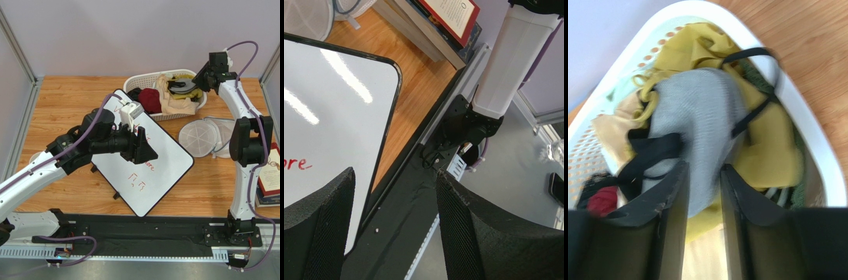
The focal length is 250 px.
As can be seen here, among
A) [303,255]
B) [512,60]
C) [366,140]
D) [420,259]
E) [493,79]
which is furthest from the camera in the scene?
[420,259]

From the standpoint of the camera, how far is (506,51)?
337 millimetres

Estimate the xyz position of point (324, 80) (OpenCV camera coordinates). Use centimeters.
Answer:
(-9.9, -5.9, 24.1)

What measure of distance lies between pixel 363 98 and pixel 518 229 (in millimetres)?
237

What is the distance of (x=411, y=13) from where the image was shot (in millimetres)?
486

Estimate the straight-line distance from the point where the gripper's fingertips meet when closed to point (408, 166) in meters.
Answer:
0.352

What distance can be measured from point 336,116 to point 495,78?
235 millimetres

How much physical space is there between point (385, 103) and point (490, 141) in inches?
16.88

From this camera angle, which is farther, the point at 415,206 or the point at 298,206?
the point at 415,206

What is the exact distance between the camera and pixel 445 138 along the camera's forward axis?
556mm

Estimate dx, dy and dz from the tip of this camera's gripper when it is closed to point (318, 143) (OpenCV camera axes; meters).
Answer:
(-0.099, -0.017, 0.119)

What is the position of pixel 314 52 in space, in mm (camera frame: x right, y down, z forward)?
(-102, -81, 224)

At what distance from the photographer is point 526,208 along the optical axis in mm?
713

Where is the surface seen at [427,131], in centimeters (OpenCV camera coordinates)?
(0.5, -1.8, 54.3)

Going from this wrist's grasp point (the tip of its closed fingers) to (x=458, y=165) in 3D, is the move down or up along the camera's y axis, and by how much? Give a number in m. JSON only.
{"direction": "down", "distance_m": 0.038}

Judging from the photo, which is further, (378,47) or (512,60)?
(378,47)

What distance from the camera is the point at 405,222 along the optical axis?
0.472m

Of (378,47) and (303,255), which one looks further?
(378,47)

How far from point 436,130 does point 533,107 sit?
41.5 centimetres

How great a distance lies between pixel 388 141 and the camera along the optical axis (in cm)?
48.2

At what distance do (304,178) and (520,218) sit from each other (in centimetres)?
25.5

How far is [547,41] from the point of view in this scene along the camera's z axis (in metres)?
0.323

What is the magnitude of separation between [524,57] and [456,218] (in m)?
0.293

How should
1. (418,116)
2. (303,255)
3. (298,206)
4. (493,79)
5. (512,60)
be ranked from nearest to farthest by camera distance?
1. (303,255)
2. (298,206)
3. (512,60)
4. (493,79)
5. (418,116)

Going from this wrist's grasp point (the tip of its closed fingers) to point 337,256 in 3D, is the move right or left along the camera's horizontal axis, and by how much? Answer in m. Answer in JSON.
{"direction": "left", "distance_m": 0.019}

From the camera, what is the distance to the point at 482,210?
9.0cm

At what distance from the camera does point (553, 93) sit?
0.752 meters
